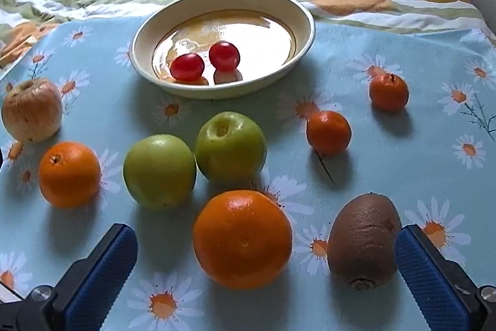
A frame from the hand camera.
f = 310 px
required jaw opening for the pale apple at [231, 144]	5 cm.
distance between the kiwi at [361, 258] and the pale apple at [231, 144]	11 cm.
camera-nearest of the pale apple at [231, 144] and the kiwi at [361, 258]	The kiwi.
